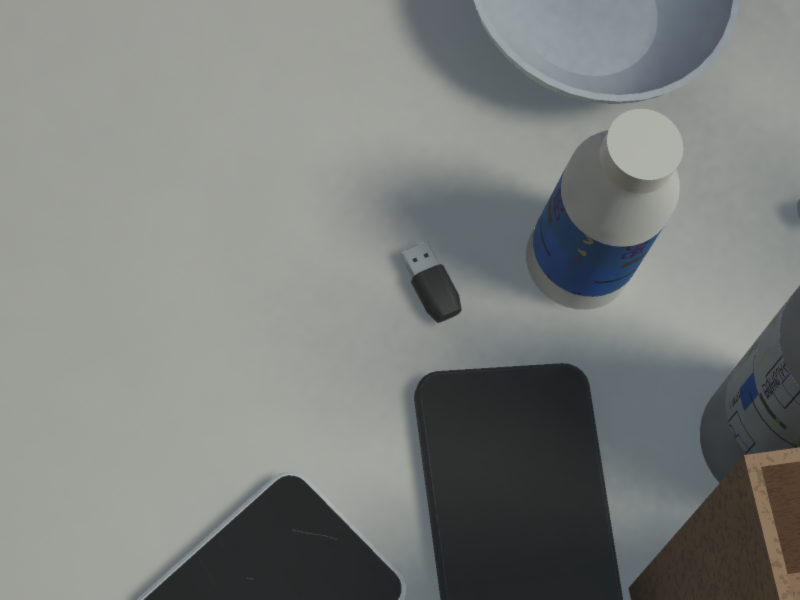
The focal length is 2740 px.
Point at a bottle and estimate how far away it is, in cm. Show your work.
Pixel: (606, 211)
Edge pixels: (560, 179), (656, 236)
Apparent span = √((656 - 560)² + (236 - 179)²) = 112 px
Actual span ≈ 4.4 cm
Depth = focal length · actual span / apparent span = 2740 · 4.4 / 112 = 107.6 cm
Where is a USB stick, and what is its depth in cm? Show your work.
Pixel: (432, 283)
Edge pixels: (414, 247), (449, 318)
Apparent span = √((449 - 414)² + (318 - 247)²) = 79 px
Actual span ≈ 3.4 cm
Depth = focal length · actual span / apparent span = 2740 · 3.4 / 79 = 117.9 cm
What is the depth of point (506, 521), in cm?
109.7
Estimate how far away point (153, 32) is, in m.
1.161
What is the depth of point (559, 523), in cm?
110.0
